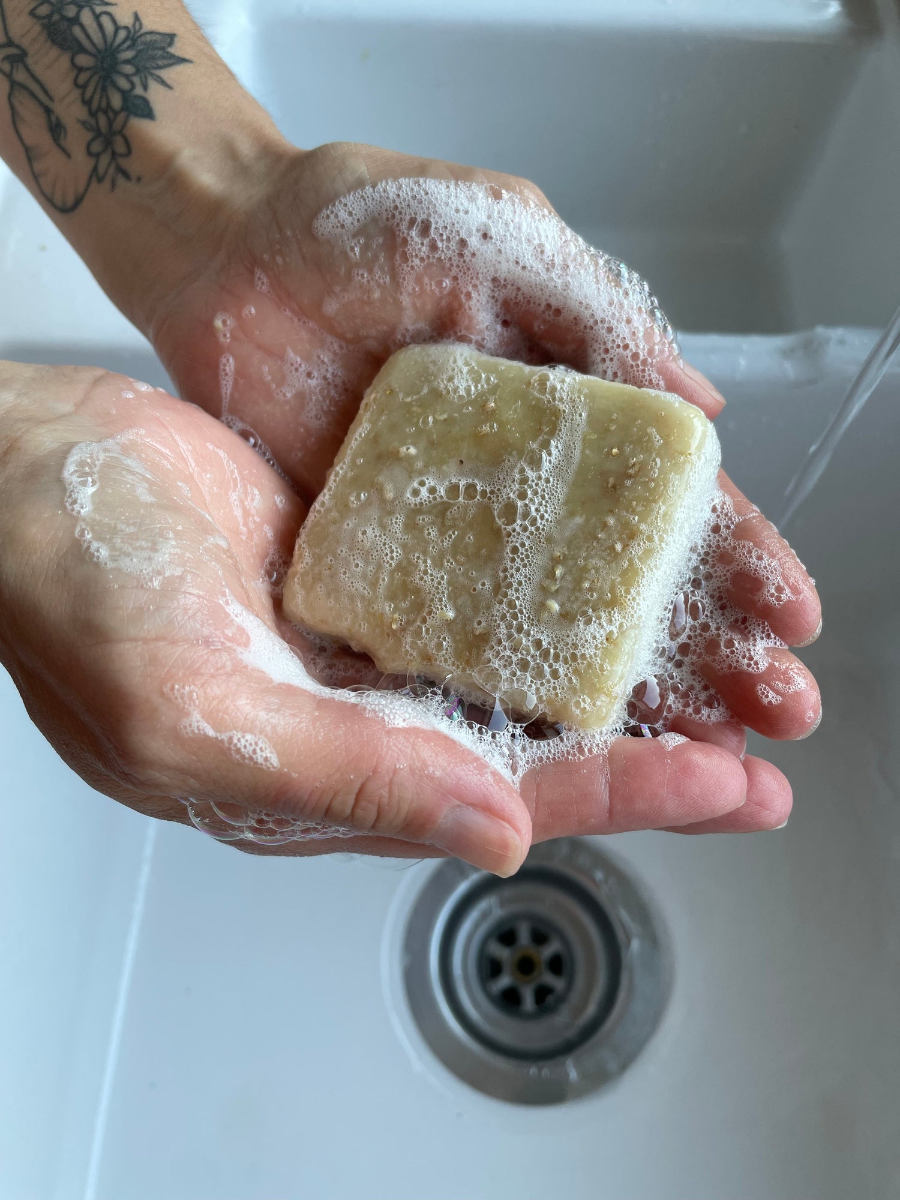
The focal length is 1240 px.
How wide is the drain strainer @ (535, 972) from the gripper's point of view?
About 11.2 centimeters
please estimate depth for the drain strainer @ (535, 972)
About 52.5 centimeters
